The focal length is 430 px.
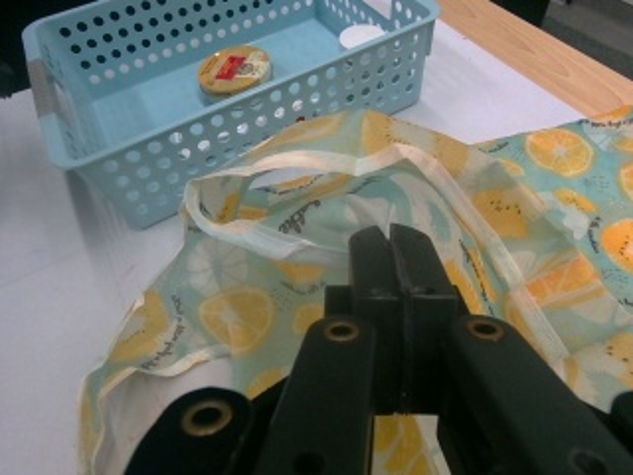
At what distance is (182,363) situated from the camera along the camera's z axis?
26.4 cm

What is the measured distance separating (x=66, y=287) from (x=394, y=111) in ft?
0.97

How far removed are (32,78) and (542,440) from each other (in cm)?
40.1

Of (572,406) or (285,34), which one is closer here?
(572,406)

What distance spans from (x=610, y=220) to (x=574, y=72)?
0.21 meters

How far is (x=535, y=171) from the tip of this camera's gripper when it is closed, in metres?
0.26

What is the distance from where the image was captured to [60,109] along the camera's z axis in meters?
0.32

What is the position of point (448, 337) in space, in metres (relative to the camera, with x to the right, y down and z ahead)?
(0.022, 0.017, 0.071)

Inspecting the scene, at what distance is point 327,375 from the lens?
62 millimetres

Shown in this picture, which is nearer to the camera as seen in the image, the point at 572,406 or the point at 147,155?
the point at 572,406

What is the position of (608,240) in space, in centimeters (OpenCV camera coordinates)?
(19.5, 0.2, 27.2)

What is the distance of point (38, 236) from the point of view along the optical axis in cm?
35.5

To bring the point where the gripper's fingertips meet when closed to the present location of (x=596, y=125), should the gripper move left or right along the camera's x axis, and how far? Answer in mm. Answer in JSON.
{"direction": "right", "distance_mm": 207}

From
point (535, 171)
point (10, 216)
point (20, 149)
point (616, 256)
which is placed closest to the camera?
point (616, 256)

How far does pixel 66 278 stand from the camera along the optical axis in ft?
1.07

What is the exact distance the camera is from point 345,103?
343 mm

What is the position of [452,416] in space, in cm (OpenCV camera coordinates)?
(2.3, 3.1, 7.3)

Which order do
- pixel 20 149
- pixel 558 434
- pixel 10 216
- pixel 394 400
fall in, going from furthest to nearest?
pixel 20 149 > pixel 10 216 > pixel 394 400 > pixel 558 434

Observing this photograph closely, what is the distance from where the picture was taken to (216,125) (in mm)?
300

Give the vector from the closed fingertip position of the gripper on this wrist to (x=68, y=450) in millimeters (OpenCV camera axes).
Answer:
(-159, 115, 144)

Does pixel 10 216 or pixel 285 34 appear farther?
pixel 285 34

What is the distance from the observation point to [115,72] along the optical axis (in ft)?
1.43

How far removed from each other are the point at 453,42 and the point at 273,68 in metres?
0.19

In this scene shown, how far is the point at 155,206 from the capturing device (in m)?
0.33

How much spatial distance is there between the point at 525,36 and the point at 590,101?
12.2 centimetres

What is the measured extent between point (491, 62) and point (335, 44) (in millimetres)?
162

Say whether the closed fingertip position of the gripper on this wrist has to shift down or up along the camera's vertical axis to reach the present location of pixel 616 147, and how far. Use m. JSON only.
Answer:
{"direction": "up", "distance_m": 0.076}
